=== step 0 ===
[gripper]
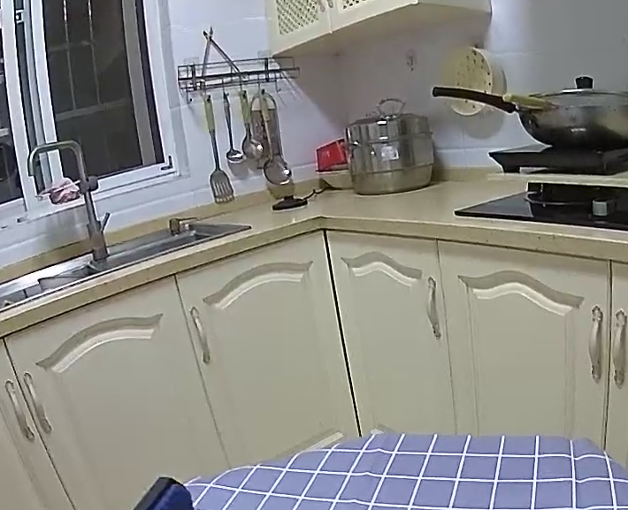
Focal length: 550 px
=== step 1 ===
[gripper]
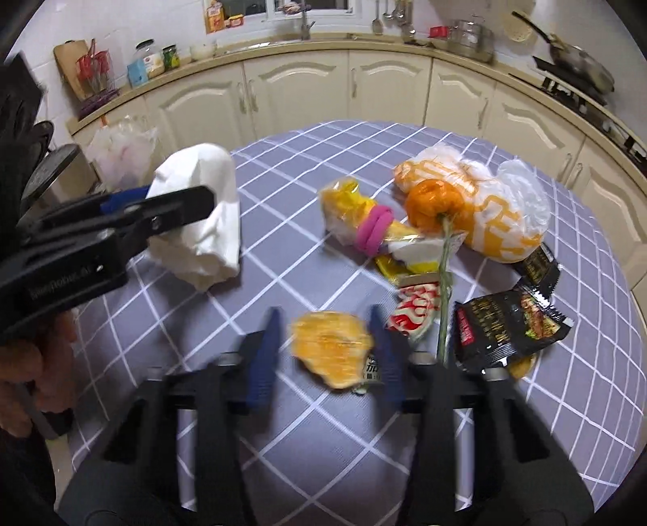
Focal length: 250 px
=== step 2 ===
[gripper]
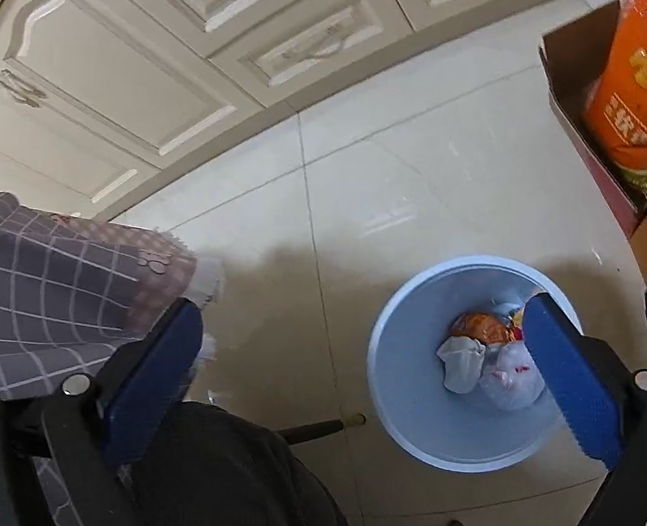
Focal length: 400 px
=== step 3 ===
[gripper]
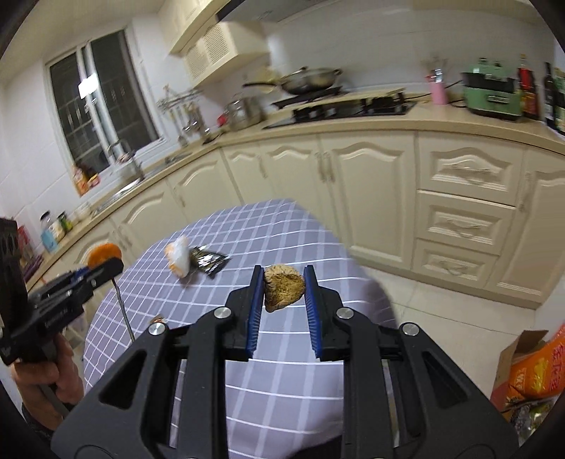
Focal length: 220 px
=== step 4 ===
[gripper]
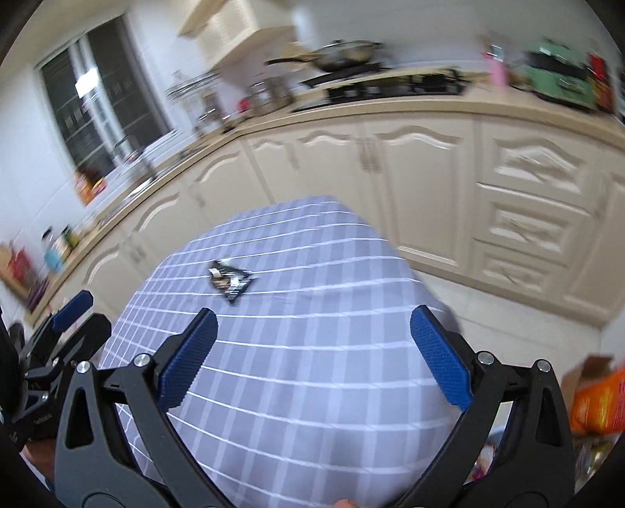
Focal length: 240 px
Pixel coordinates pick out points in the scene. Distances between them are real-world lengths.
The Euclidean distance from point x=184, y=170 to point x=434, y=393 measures 1.35 m.
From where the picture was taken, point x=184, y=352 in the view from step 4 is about 0.08 m away.
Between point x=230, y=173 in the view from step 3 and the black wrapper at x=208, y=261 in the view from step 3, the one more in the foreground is the black wrapper at x=208, y=261 in the view from step 3.
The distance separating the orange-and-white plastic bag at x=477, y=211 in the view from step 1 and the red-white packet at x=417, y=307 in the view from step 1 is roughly 0.07 m.
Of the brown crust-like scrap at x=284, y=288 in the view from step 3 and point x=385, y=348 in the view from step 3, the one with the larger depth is the brown crust-like scrap at x=284, y=288 in the view from step 3.
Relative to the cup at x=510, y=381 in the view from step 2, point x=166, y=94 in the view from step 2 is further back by 0.28 m.
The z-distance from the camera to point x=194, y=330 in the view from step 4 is 0.09 m.
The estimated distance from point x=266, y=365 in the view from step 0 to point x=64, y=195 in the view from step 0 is 0.77 m.
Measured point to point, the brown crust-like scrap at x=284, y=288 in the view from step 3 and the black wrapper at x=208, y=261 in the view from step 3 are 0.29 m apart.
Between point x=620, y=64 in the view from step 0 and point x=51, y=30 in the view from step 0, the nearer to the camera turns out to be point x=620, y=64 in the view from step 0.
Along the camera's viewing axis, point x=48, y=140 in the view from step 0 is 1.66 m out.
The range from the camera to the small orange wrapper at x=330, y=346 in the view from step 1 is 0.11 m.
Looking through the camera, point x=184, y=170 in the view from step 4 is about 1.12 m away.
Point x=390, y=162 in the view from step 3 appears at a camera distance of 0.71 m.
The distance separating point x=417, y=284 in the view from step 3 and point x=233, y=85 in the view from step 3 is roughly 2.10 m.
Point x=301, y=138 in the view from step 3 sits 0.92 m from the camera.
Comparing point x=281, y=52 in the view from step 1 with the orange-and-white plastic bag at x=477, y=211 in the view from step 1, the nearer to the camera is the orange-and-white plastic bag at x=477, y=211 in the view from step 1.
